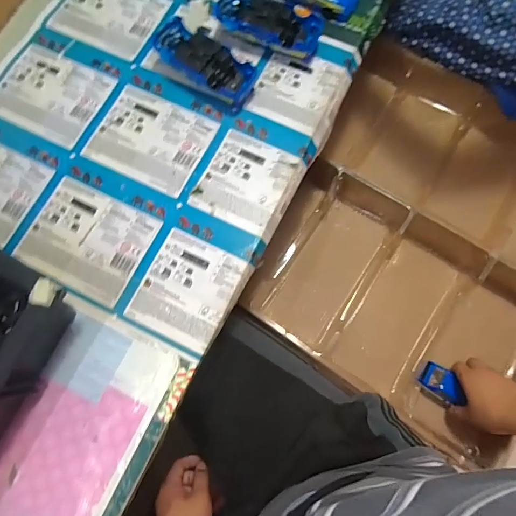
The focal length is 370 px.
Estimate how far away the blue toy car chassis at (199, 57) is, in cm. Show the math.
Endpoints: (159, 30), (250, 95)
Real size ≈ 13.9 cm
Size in pixels = √((250 - 159)² + (95 - 30)²) = 112 px
Distance = focal length × real size / size in pixels = 370 × 13.9 / 112 = 45.9 cm
